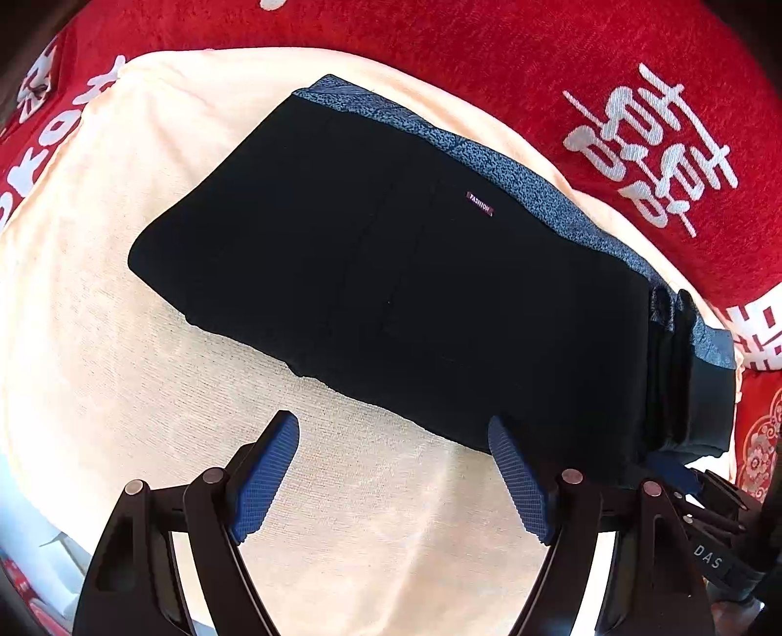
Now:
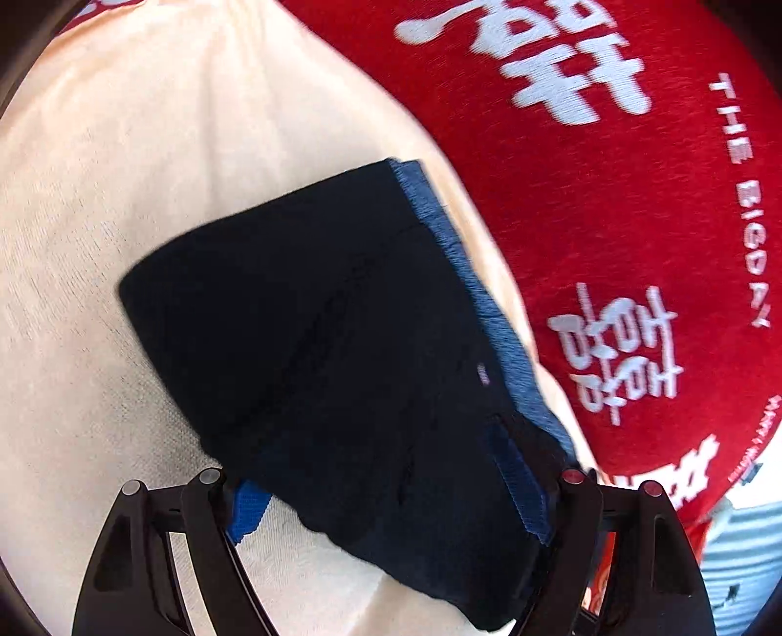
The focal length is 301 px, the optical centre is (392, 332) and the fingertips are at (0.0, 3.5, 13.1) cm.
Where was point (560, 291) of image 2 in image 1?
[553, 108]
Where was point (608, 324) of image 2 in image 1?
[619, 120]
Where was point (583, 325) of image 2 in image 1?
[596, 133]
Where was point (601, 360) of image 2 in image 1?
[638, 162]
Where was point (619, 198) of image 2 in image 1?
out of view
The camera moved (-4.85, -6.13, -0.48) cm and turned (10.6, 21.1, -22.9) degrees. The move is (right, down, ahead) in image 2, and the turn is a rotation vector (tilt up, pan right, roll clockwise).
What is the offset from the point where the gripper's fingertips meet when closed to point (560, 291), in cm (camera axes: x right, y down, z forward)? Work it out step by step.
Match in image 1: (553, 108)
Lens distortion: too large to triangulate
Depth ~ 26.0 cm
Right of the camera ~ 16.5 cm
Down from the camera ~ -4.0 cm
From the fingertips = (right, down, depth) - fingertips = (16.5, -4.0, 26.0) - (0.0, 3.5, 13.1) = (16.5, -7.5, 12.9) cm
Is that point where the fingertips would close? no
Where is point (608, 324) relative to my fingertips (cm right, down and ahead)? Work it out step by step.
Match in image 1: (619, 120)
Lens distortion: too large to triangulate
Depth ~ 25.2 cm
Right of the camera ~ 22.3 cm
Down from the camera ~ -0.8 cm
From the fingertips = (right, down, depth) - fingertips = (22.3, -0.8, 25.2) - (0.0, 3.5, 13.1) = (22.3, -4.3, 12.1) cm
Is that point where the fingertips would close? no
